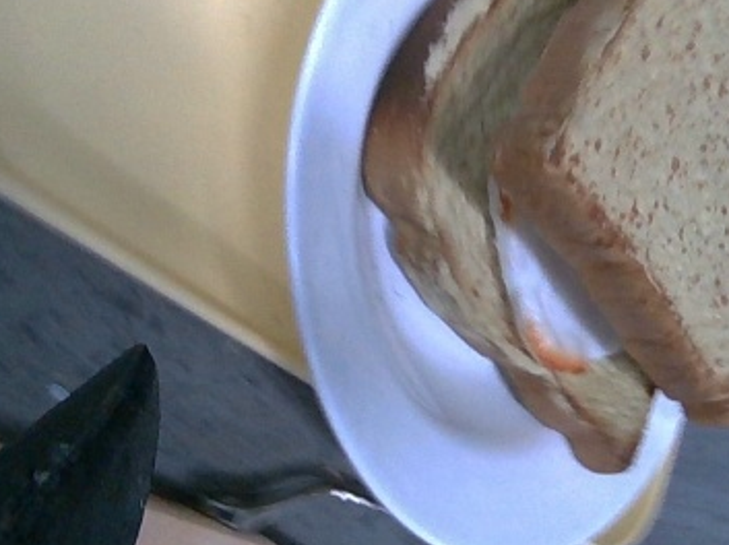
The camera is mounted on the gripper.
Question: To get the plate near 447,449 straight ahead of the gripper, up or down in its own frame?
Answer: down

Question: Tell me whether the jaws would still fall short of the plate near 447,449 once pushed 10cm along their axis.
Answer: no

